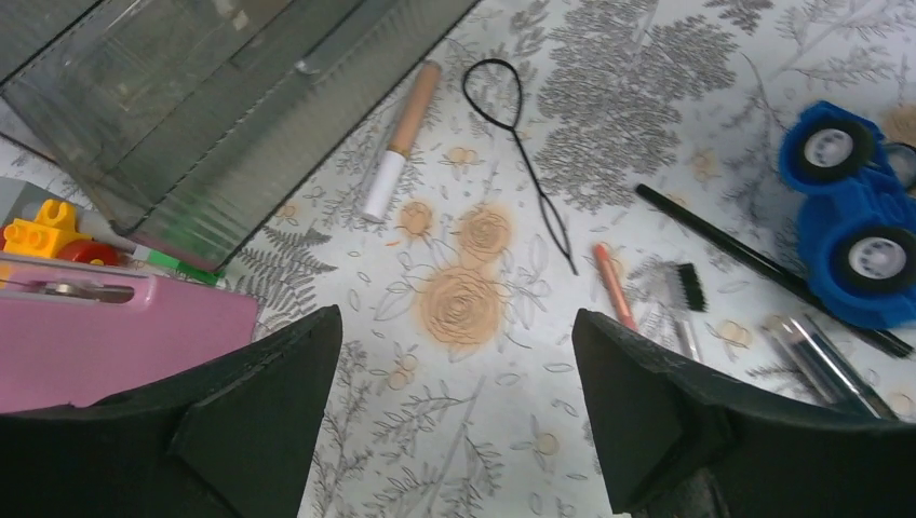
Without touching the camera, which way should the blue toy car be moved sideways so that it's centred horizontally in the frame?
left
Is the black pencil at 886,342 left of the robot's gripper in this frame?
nope
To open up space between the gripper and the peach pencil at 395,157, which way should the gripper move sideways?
right
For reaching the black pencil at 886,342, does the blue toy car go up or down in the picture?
down
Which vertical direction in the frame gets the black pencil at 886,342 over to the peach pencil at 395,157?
up
